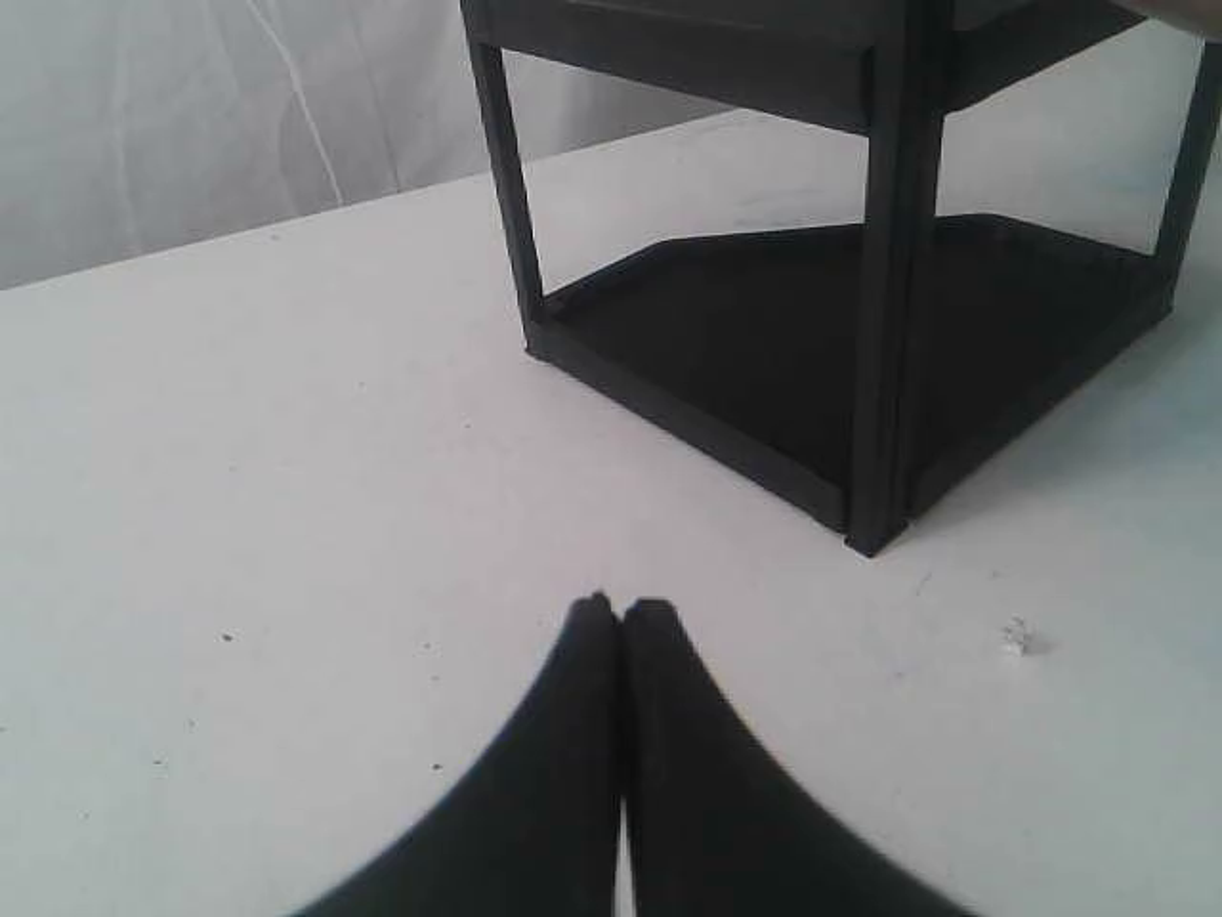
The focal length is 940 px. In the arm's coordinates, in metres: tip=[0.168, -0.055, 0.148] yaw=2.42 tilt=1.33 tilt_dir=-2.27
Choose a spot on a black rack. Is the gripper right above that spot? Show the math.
Black rack: at (879, 381)
Spot straight below the gripper: below the picture
Offset right in the picture ≈ 0.079 m
Offset up in the picture ≈ 0.169 m
Picture right, in the arm's axes = (cos(yaw), sin(yaw)) = (cos(2.42), sin(2.42)) = (-0.751, 0.661)
Picture up, in the arm's axes = (-sin(yaw), cos(yaw)) = (-0.661, -0.751)
Move = offset right × picture right + offset up × picture up = 0.079 × (-0.751, 0.661) + 0.169 × (-0.661, -0.751) = (-0.171, -0.075) m
Goal = tip + move = (0.168, -0.055) + (-0.171, -0.075) = (-0.003, -0.130) m
Length of the move = √((-0.171)² + (-0.075)²) = 0.187 m
Lined up (within 0.02 m)? 0.187 ≥ 0.02, so no
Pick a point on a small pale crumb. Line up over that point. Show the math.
Small pale crumb: at (1016, 640)
Spot straight below the gripper: below the picture
Offset right in the picture ≈ 0.116 m
Offset up in the picture ≈ 0.125 m
Picture right, in the arm's axes = (cos(yaw), sin(yaw)) = (cos(2.42), sin(2.42)) = (-0.751, 0.661)
Picture up, in the arm's axes = (-sin(yaw), cos(yaw)) = (-0.661, -0.751)
Move = offset right × picture right + offset up × picture up = 0.116 × (-0.751, 0.661) + 0.125 × (-0.661, -0.751) = (-0.170, -0.017) m
Goal = tip + move = (0.168, -0.055) + (-0.170, -0.017) = (-0.002, -0.072) m
Length of the move = √((-0.170)² + (-0.017)²) = 0.171 m
Lined up to begin with (within 0.02 m)? 0.171 ≥ 0.02, so no
